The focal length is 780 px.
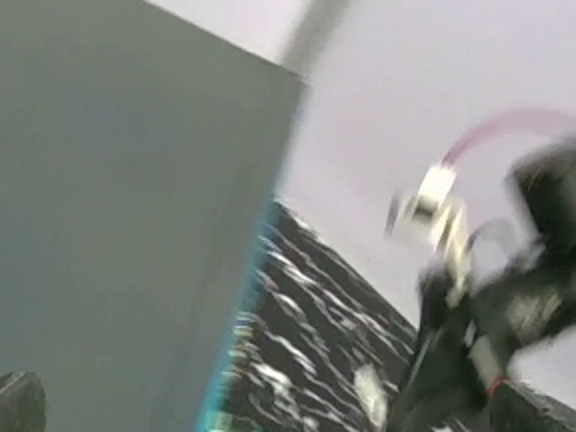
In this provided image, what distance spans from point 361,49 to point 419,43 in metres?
0.08

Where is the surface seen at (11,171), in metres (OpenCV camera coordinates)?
(-0.129, -0.020, 0.364)

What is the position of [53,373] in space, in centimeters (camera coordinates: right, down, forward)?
(-8.9, 5.9, 28.8)

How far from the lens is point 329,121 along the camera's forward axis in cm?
110.5

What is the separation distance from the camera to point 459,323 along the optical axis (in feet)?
1.76

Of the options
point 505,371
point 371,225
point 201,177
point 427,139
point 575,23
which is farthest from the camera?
point 371,225

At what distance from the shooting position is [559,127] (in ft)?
3.02

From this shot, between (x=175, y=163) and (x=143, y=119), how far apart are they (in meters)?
0.04

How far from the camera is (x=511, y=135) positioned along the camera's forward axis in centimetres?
95.5

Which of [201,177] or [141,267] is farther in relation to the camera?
[201,177]

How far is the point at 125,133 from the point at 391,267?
70.0cm

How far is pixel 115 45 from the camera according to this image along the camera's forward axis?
1.625ft

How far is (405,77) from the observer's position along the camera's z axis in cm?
102.5

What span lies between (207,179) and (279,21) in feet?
2.17

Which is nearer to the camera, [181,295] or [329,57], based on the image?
[181,295]

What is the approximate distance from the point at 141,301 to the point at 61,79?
0.540 ft

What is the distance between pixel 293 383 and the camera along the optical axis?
0.81 m

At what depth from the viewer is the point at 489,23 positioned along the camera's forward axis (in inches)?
37.45

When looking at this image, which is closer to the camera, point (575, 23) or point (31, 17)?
point (31, 17)

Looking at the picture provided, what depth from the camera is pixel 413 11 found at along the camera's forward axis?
1005 millimetres

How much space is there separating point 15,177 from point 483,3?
726 mm

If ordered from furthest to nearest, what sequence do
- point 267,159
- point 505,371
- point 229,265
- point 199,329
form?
1. point 505,371
2. point 267,159
3. point 229,265
4. point 199,329

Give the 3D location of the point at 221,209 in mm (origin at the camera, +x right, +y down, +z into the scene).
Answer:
(-36, -3, 415)
